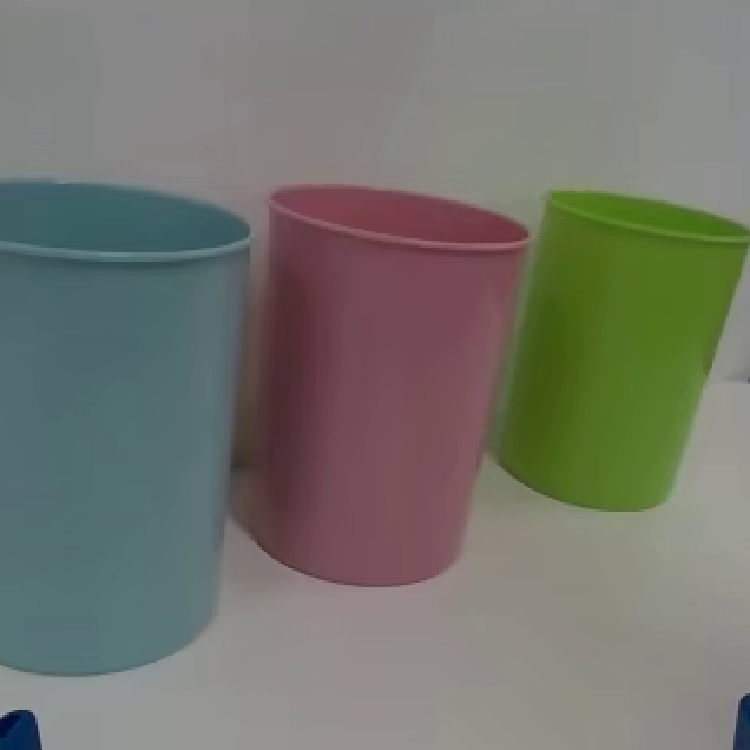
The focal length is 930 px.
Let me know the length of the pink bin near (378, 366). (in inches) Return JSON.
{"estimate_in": 10.5}
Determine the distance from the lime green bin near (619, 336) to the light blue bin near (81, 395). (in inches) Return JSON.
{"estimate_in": 16.3}
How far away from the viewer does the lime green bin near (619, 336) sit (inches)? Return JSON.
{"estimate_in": 27.0}
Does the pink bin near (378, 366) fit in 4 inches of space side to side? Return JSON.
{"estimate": false}
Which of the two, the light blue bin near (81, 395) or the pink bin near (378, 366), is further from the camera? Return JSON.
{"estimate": "pink bin"}
